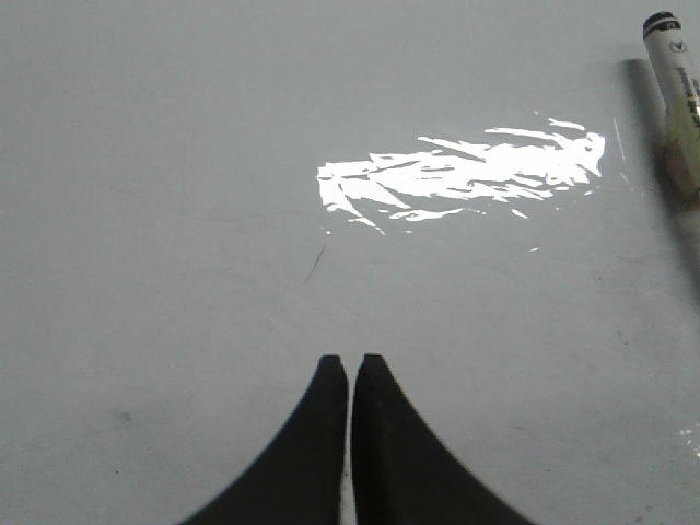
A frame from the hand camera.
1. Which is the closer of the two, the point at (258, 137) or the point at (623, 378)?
point at (623, 378)
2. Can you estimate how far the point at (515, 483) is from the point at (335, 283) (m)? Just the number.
0.096
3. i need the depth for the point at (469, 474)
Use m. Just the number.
0.072
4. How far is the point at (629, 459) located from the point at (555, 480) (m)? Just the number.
0.029
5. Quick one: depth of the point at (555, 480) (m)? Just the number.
0.191
